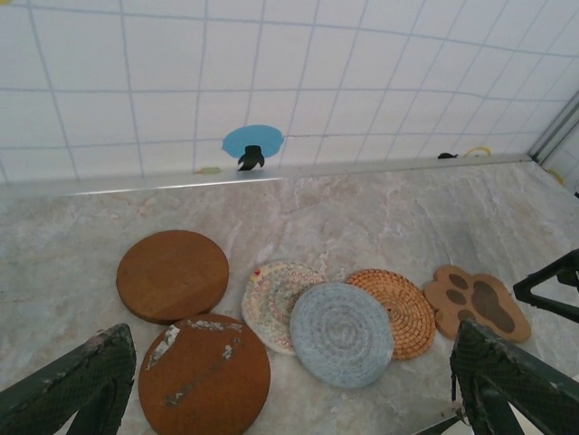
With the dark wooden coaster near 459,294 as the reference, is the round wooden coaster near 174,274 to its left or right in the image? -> Left
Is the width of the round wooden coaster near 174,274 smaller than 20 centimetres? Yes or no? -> Yes
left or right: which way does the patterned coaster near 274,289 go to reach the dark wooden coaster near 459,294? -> Right
